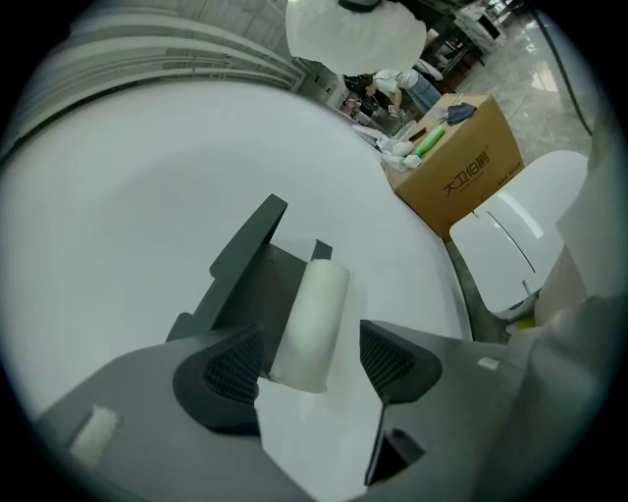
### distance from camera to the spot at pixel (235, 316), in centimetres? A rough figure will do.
I'd estimate 16 cm.

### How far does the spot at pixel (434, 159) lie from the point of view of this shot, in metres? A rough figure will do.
That's 0.59 m.

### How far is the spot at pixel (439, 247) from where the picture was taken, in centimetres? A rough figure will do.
The camera is 77 cm from the spot at pixel (439, 247).

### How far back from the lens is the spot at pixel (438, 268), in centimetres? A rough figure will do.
Close to 59 cm.

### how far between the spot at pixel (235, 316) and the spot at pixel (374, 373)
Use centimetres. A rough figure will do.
About 16 cm, straight-line.

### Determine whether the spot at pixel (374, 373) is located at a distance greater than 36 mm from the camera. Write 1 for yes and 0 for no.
1

